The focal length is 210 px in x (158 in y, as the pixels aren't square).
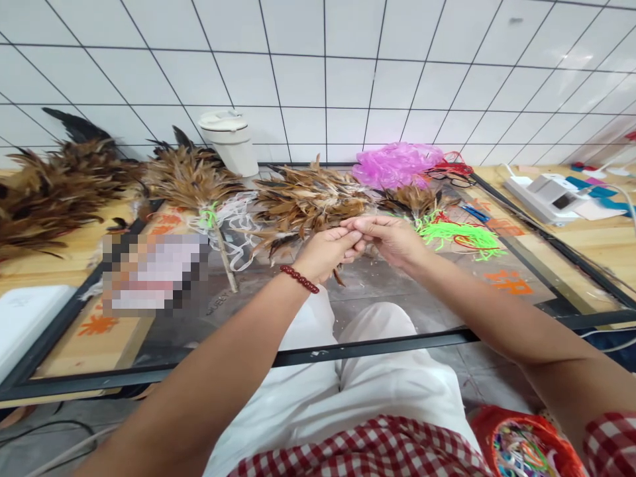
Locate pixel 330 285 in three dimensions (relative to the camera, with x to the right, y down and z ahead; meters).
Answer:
(0.068, 0.311, 1.039)

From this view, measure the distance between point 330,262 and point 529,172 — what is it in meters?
0.786

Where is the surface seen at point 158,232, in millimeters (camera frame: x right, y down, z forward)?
(-280, -15, 414)

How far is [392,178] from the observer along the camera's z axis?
1.499 feet

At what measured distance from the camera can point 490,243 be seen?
34.9cm

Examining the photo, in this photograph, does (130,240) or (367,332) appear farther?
(367,332)

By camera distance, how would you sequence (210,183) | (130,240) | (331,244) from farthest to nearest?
(210,183) → (130,240) → (331,244)

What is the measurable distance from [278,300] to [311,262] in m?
0.066

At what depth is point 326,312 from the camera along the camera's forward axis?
1.604ft

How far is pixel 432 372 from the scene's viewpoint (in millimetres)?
376

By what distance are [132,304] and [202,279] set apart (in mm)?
94

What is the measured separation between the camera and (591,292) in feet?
0.914

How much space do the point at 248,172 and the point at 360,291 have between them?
2.763ft

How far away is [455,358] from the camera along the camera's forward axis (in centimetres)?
82.5

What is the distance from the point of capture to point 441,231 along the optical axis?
373 mm

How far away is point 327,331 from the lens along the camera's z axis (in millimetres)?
460

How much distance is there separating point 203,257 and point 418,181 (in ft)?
1.571

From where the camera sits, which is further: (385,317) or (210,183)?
(385,317)

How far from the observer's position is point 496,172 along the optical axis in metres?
0.591

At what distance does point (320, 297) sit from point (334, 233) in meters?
0.295

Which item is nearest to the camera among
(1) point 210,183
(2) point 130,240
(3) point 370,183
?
(2) point 130,240

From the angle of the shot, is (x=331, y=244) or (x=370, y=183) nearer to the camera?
(x=331, y=244)

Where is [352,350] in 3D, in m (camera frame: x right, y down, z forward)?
(0.042, 0.177, 0.243)
